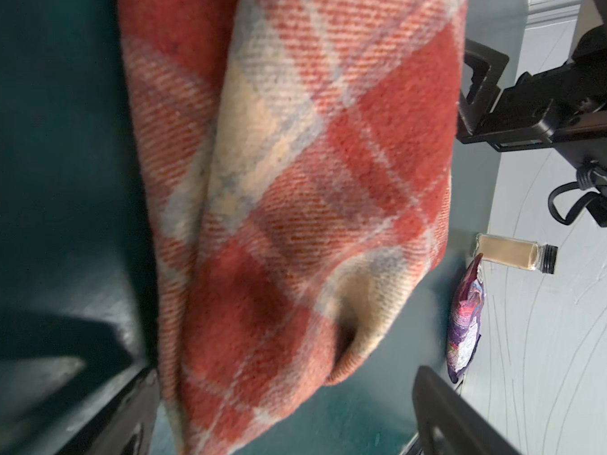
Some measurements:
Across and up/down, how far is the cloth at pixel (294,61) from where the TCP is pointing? To aim the arm at the cloth at pixel (294,61), jog it 0.3 cm to the right and 8.6 cm up.
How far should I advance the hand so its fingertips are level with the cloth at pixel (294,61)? Along where the gripper points, the separation between its tips and the cloth at pixel (294,61) is 1.7 cm.
